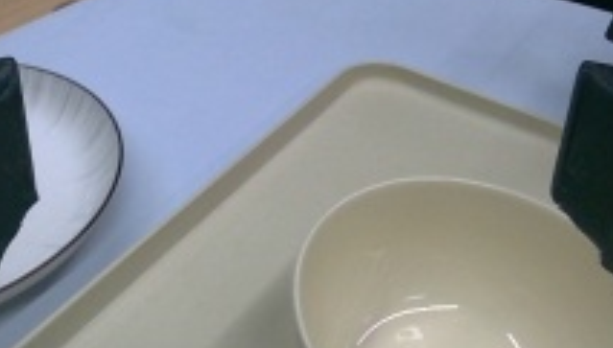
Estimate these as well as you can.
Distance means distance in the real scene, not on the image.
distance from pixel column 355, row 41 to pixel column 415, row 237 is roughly 240 millimetres
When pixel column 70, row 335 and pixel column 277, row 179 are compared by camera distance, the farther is pixel column 277, row 179.
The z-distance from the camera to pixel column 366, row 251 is 256 millimetres.
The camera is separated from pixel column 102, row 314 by 264 millimetres.
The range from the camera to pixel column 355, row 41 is 466 millimetres.
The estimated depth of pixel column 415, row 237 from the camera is 261 millimetres.
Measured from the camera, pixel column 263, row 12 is 488 millimetres away.
